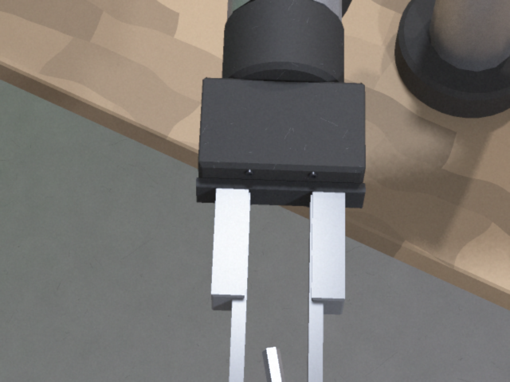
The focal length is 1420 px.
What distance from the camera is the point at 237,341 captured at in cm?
72.4

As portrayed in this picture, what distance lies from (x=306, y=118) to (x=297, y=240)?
97.9 centimetres

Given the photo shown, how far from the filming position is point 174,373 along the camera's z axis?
65.37 inches

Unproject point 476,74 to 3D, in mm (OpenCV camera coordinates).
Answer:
(169, -89, 1083)

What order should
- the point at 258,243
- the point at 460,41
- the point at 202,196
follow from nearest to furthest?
the point at 202,196
the point at 460,41
the point at 258,243

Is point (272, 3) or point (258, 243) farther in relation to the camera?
point (258, 243)

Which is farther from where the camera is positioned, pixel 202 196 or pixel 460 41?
pixel 460 41

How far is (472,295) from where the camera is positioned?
5.622ft

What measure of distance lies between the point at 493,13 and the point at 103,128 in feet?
2.868

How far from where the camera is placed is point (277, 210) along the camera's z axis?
1.760 meters

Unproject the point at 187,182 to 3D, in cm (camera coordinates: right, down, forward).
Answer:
(-8.4, -1.0, 177.4)

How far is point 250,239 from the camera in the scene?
1741 mm

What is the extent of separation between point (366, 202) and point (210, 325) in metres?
0.651

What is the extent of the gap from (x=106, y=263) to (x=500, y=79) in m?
0.759

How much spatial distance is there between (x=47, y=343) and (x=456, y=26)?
0.801 meters

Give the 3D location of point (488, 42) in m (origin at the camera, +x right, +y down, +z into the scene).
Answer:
(0.173, -0.110, 1.049)

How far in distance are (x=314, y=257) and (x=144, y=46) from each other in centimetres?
43.1

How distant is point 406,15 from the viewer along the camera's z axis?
110.6 cm

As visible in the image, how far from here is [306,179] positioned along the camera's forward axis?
764 mm

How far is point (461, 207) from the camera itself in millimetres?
1070

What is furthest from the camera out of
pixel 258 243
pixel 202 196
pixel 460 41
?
pixel 258 243

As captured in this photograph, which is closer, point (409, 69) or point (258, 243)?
point (409, 69)

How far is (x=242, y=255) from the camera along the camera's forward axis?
74.3cm
